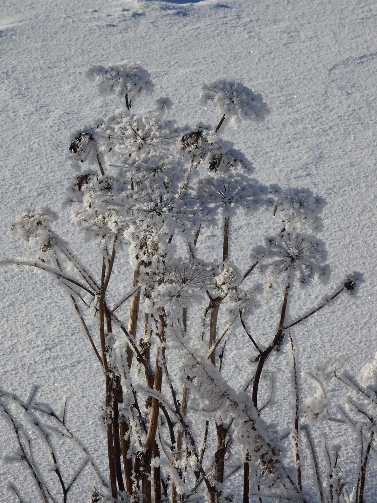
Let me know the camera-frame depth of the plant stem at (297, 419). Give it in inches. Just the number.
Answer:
41.7
